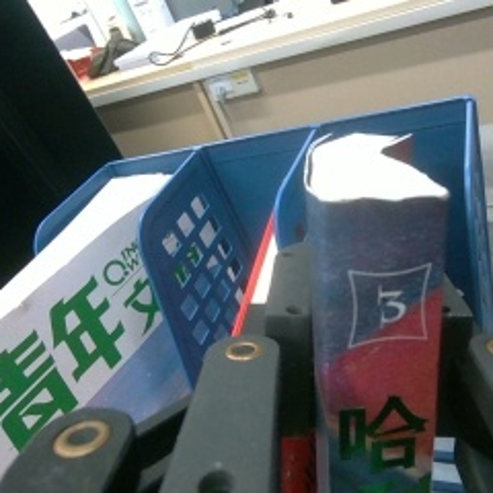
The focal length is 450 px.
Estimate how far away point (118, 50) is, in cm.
182.0
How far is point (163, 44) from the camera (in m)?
1.74
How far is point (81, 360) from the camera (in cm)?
25.7
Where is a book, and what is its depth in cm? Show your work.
Position in the image: (374, 200)
Opposite edges: (313, 312), (440, 312)
Apparent size = 440 - 313 = 127 px
Real size ~ 1.9 cm
Depth = focal length * real size / apparent size = 450 * 1.9 / 127 = 6.7 cm
